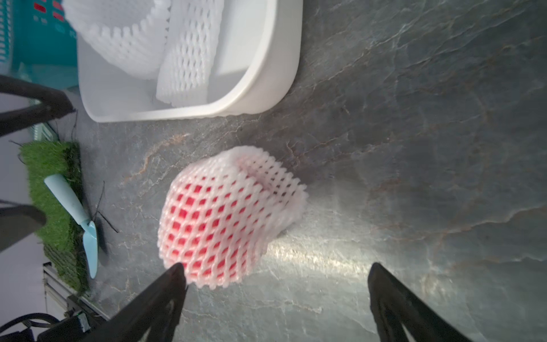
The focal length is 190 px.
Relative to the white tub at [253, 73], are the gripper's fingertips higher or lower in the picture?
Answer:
In the picture, the gripper's fingertips appear lower than the white tub at [253, 73].
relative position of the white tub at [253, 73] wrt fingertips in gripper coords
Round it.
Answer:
To get to the white tub at [253, 73]: 0.01 meters left, 0.08 meters up and 0.05 meters forward.
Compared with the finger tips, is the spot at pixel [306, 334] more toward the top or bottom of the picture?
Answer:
The spot at pixel [306, 334] is closer to the bottom edge than the finger tips.
